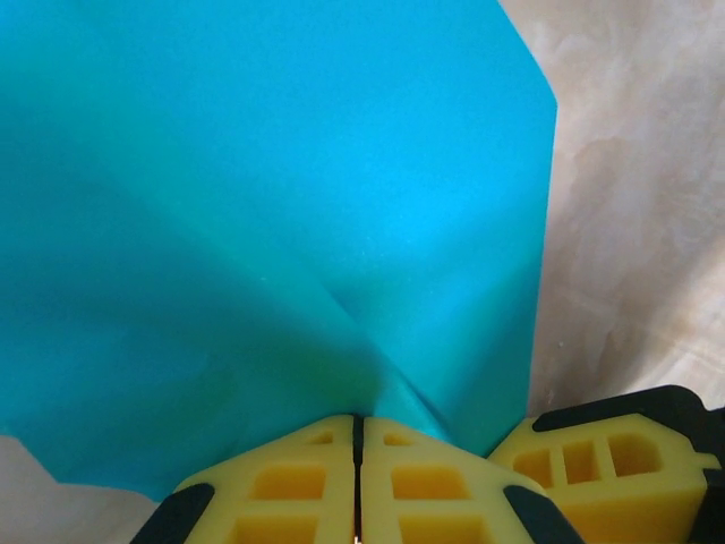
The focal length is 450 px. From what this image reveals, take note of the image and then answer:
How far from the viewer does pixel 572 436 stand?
0.367 ft

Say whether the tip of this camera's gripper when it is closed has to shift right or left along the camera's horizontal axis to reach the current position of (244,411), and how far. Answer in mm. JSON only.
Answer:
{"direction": "left", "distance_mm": 20}

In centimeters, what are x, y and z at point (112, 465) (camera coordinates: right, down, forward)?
(-3.8, 2.9, 6.9)

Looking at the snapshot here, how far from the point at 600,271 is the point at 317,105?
0.324 feet

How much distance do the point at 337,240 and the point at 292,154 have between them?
1.7 cm

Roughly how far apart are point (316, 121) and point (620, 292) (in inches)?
4.48

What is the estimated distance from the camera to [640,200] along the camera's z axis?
0.415 ft

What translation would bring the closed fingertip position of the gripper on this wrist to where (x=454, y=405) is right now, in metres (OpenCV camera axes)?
(0.024, -0.003, 0.015)

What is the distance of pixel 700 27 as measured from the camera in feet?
0.382

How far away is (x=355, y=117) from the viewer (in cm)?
7.3

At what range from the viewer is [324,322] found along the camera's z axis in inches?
3.17

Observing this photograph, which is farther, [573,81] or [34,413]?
[573,81]

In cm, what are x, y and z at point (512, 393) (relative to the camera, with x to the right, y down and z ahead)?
(4.3, 3.2, 12.2)

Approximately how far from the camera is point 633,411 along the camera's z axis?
10.9 cm

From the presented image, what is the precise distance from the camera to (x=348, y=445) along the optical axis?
0.076 m

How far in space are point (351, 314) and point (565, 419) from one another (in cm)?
7.2

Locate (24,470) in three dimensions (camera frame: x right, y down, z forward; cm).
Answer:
(-4.8, 2.8, 6.4)

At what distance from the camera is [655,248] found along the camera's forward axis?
139mm

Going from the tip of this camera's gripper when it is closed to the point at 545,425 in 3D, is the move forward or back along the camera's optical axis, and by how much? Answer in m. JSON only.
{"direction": "forward", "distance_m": 0.026}

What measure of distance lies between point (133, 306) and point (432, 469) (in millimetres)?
52

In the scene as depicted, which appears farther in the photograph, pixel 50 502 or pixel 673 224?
pixel 673 224

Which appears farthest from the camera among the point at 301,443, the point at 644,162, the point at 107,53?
the point at 644,162

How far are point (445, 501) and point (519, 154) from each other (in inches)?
2.79

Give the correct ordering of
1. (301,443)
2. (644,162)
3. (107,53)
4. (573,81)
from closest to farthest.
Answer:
(107,53)
(301,443)
(573,81)
(644,162)

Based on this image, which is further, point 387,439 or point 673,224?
point 673,224

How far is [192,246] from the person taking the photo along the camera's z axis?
6.4 cm

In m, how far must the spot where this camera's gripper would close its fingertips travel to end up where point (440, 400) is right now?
0.023
